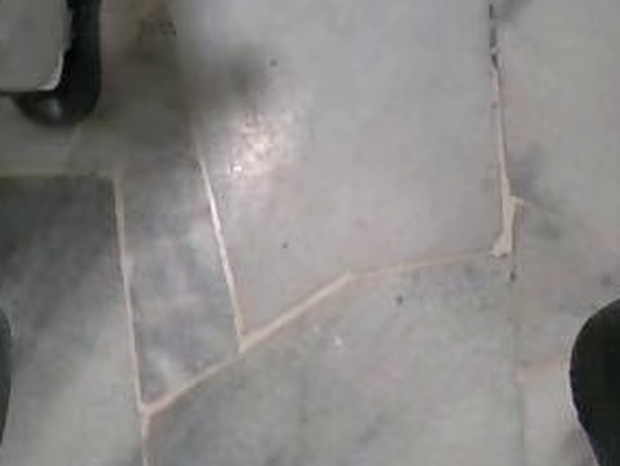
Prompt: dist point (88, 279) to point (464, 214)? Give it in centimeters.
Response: About 26.5 cm

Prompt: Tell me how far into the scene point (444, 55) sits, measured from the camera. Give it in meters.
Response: About 0.604 m

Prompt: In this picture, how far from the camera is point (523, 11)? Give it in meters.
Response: About 0.606 m

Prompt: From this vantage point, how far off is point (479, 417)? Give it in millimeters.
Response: About 654 mm

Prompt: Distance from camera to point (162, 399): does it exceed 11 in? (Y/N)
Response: Y

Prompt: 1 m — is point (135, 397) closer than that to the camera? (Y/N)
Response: Y

